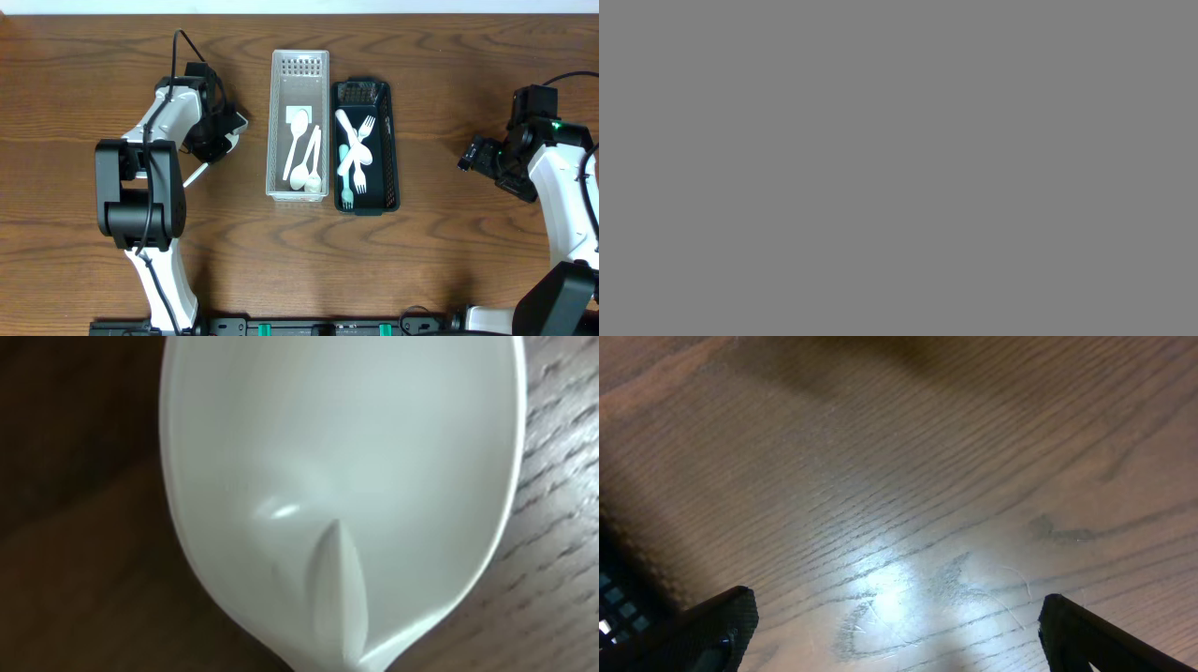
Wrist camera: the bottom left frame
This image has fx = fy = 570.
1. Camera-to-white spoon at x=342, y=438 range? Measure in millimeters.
70 millimeters
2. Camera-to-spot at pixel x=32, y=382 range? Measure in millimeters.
68 millimeters
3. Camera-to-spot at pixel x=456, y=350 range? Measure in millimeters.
65 millimeters
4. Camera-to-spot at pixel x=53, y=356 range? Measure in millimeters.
67 millimeters
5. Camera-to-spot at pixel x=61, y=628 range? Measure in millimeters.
86 millimeters
